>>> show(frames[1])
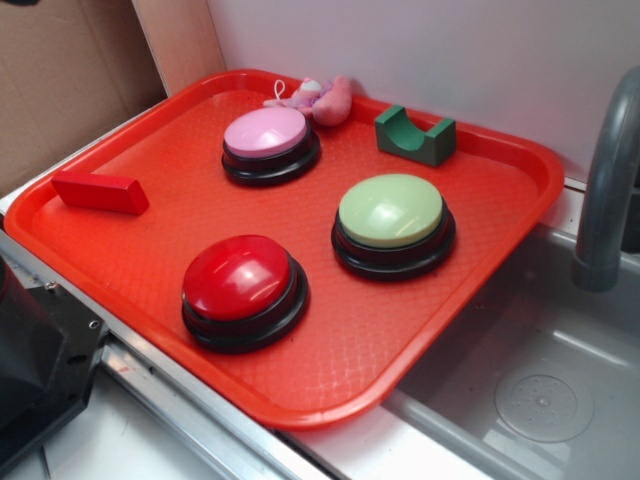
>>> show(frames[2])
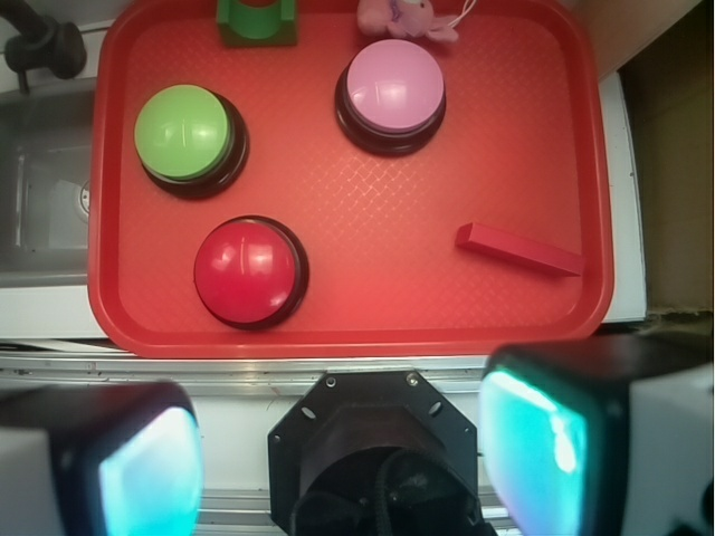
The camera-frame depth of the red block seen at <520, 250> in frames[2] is twenty-eight centimetres.
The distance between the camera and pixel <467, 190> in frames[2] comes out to thirty-one centimetres.
